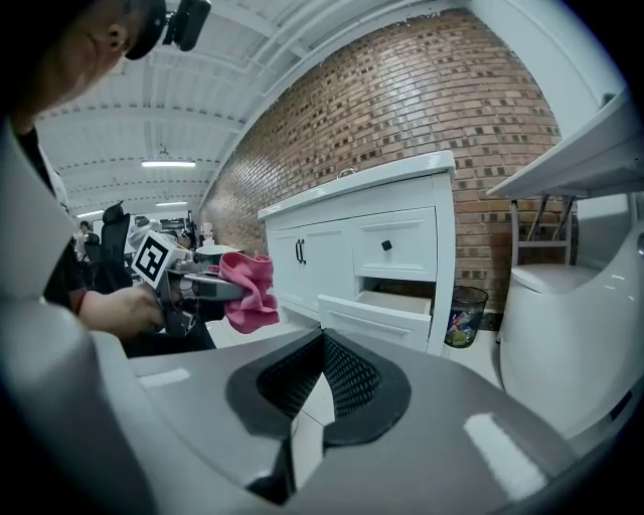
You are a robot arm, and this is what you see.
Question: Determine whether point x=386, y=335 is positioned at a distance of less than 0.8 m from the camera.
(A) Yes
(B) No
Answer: (A) Yes

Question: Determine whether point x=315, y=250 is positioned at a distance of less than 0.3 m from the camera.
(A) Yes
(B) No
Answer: (B) No

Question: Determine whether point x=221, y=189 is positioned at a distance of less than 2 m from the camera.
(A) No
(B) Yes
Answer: (A) No

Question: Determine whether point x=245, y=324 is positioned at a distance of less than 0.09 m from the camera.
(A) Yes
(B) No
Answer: (B) No

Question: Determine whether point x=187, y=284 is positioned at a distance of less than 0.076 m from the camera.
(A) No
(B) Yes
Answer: (A) No

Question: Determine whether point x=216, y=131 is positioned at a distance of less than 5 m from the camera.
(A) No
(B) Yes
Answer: (B) Yes

